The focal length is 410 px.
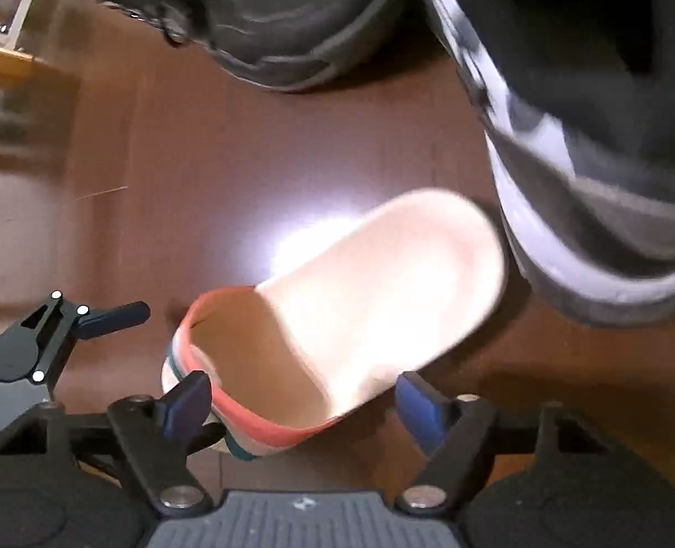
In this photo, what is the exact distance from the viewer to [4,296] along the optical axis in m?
0.59

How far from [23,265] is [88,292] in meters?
0.26

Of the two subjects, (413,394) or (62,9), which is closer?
(413,394)

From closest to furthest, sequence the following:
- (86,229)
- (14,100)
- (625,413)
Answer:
(625,413) → (86,229) → (14,100)

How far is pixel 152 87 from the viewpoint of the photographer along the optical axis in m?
0.35

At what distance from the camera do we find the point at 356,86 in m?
0.24

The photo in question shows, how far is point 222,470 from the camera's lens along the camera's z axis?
0.961 ft

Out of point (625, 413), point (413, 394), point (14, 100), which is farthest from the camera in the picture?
point (14, 100)

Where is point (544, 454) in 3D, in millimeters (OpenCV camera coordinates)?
(39, 33, 65)

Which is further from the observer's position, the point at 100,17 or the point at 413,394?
the point at 100,17

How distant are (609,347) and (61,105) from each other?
684mm

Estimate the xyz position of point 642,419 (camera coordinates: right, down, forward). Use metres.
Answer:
(0.159, 0.073, 0.160)

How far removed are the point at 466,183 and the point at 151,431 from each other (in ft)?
0.63

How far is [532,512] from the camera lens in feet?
0.16

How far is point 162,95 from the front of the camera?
34.2cm

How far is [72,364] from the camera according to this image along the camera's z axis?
1.390ft

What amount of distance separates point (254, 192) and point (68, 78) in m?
0.46

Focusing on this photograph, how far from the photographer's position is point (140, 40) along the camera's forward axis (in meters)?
0.37

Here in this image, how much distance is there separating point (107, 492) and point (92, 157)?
46.7 centimetres

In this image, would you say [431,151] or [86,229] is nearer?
[431,151]

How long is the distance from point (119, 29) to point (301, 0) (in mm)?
375

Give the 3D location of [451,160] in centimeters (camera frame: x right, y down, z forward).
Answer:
(6.3, -6.2, 21.4)

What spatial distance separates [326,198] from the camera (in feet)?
0.83
